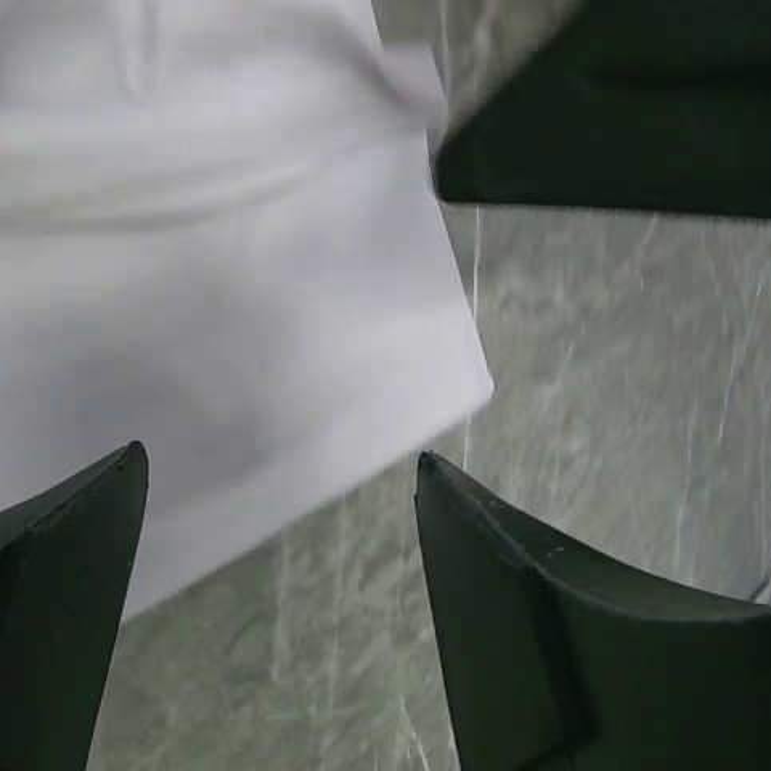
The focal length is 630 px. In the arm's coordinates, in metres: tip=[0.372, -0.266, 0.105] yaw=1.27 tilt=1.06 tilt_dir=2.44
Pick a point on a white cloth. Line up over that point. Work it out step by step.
White cloth: pixel (93, 224)
Spot straight below the gripper: (149, 448)
Gap right in the image ~ -0.023 m
Gap up in the image ~ 0.074 m
Image right, in the arm's axes = (cos(yaw), sin(yaw)) = (cos(1.27), sin(1.27)) = (0.296, 0.955)
Image up, in the arm's axes = (-sin(yaw), cos(yaw)) = (-0.955, 0.296)
Move = gap right * image right + gap up * image up = -0.023 * (0.296, 0.955) + 0.074 * (-0.955, 0.296) = (-0.077, 0.000) m
New position = tip + move = (0.372, -0.266) + (-0.077, 0.000) = (0.295, -0.266) m
Distance to move = sqrt((-0.077)**2 + 0.000**2) = 0.077 m
Already lined up (within 0.02 m)? 0.077 >= 0.02, so no
